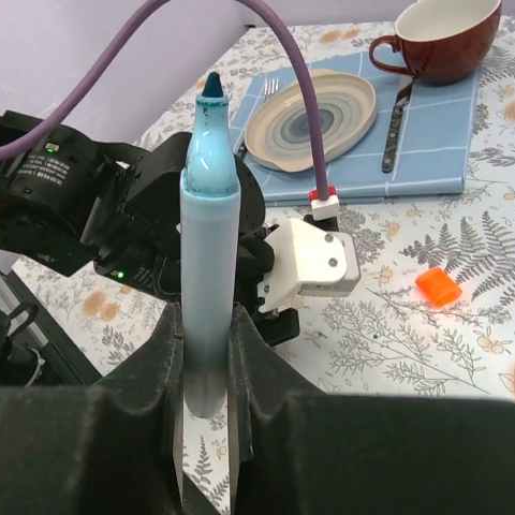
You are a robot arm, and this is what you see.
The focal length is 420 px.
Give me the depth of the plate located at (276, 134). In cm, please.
61.3

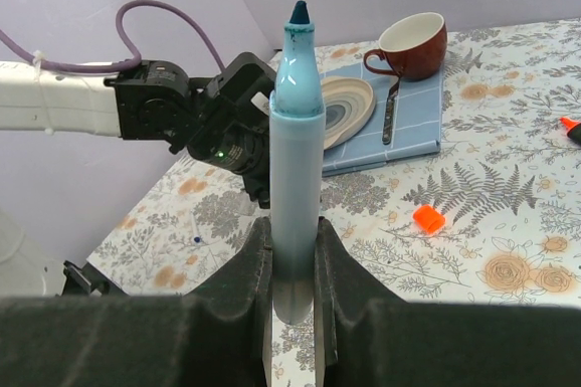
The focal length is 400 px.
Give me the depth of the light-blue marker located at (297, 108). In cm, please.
9.5

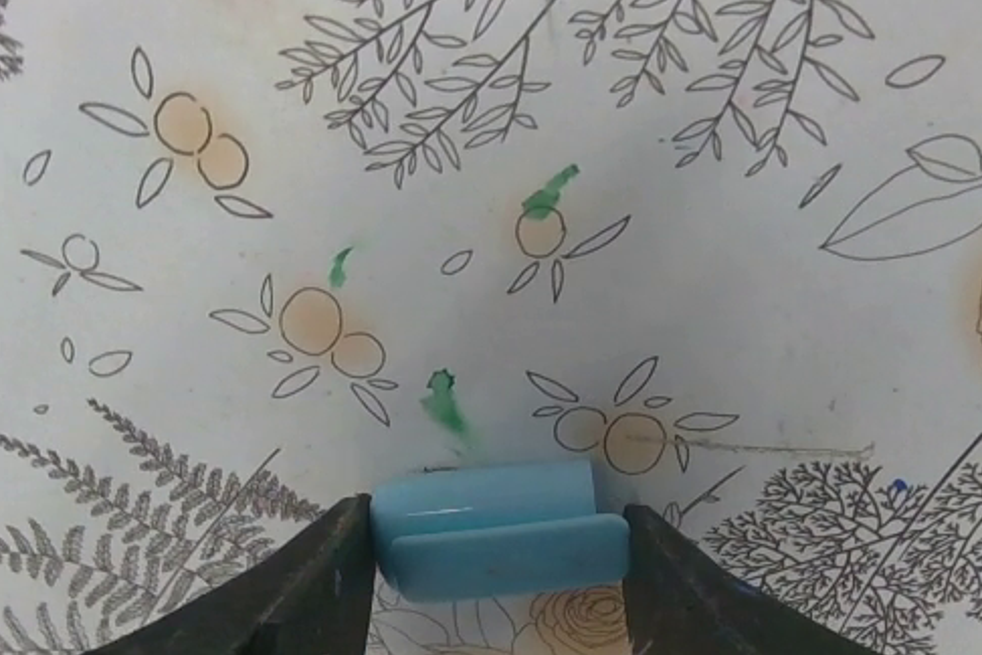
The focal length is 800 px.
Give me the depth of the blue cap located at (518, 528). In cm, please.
13.2

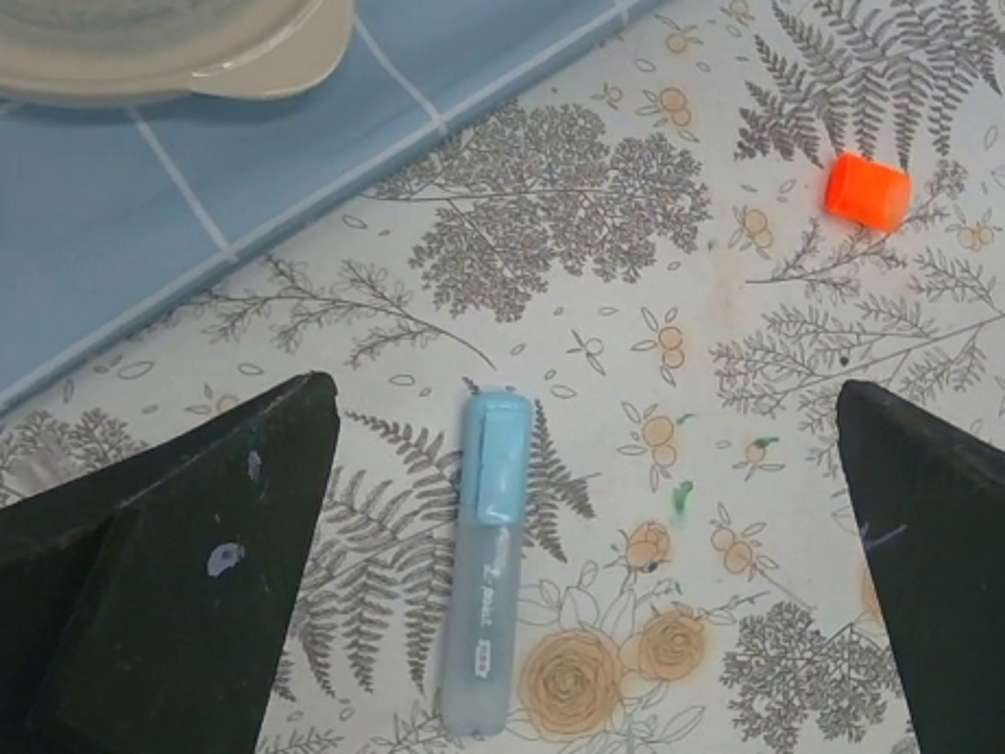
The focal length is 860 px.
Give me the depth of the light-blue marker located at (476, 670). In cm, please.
29.2

